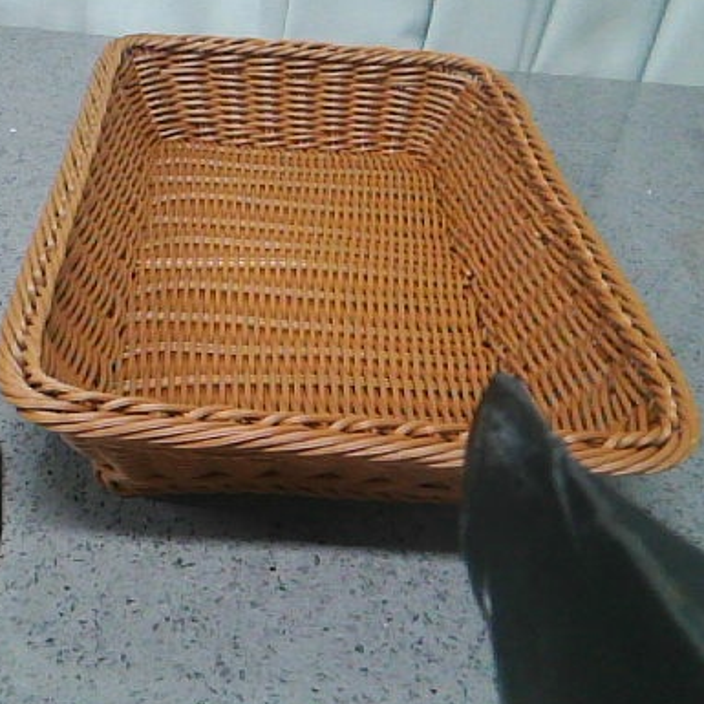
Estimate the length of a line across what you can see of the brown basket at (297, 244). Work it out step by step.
Physical size ≈ 24.5 cm
Edge pixels: (25, 261), (623, 276)
Apparent size = √((623 − 25)² + (276 − 261)²) = 598 px
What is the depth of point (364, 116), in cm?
57.1
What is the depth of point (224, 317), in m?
0.423
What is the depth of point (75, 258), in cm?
37.9
